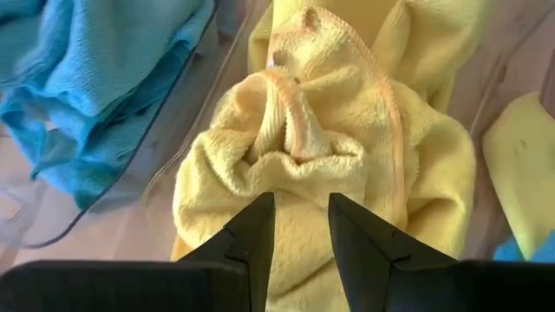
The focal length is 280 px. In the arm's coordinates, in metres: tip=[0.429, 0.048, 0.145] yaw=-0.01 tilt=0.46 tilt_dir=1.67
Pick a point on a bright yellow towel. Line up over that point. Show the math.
Bright yellow towel: at (519, 138)
Spot straight below the gripper: (303, 202)
Error right in the image ~ 0.187 m
Error up in the image ~ 0.050 m
Image right, in the arm's axes = (cos(yaw), sin(yaw)) = (cos(-0.01), sin(-0.01)) = (1.000, -0.010)
Image up, in the arm's axes = (-sin(yaw), cos(yaw)) = (0.010, 1.000)
Move = error right * image right + error up * image up = 0.187 * (1.000, -0.010) + 0.050 * (0.010, 1.000) = (0.188, 0.048) m
Target = tip + move = (0.429, 0.048) + (0.188, 0.048) = (0.617, 0.096) m
Length of the move = sqrt(0.188**2 + 0.048**2) = 0.194 m
Lined up to begin with (within 0.02 m)? 0.194 >= 0.02, so no
